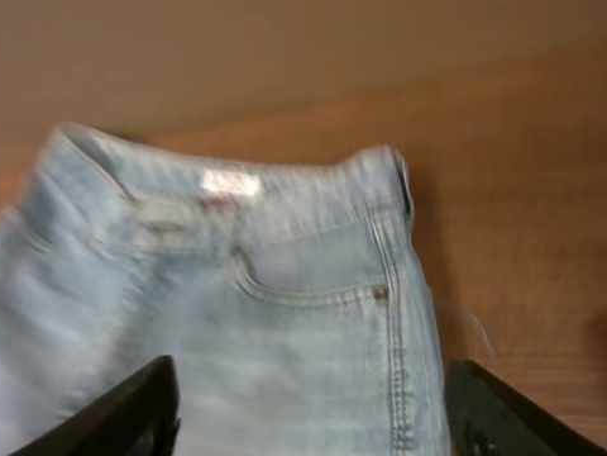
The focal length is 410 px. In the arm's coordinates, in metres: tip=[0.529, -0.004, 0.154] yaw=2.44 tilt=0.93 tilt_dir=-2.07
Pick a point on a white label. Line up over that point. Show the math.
White label: at (230, 184)
Spot straight below the gripper: (395, 414)
Offset right in the picture ≈ -0.123 m
Offset up in the picture ≈ 0.176 m
Picture right, in the arm's axes = (cos(yaw), sin(yaw)) = (cos(2.44), sin(2.44)) = (-0.764, 0.645)
Picture up, in the arm's axes = (-sin(yaw), cos(yaw)) = (-0.645, -0.764)
Move = offset right · picture right + offset up · picture up = -0.123 · (-0.764, 0.645) + 0.176 · (-0.645, -0.764) = (-0.020, -0.214) m
New position = tip + move = (0.529, -0.004) + (-0.020, -0.214) = (0.509, -0.218) m
Distance to move = √((-0.020)² + (-0.214)²) = 0.215 m
Already lined up (within 0.02 m)? 0.215 ≥ 0.02, so no
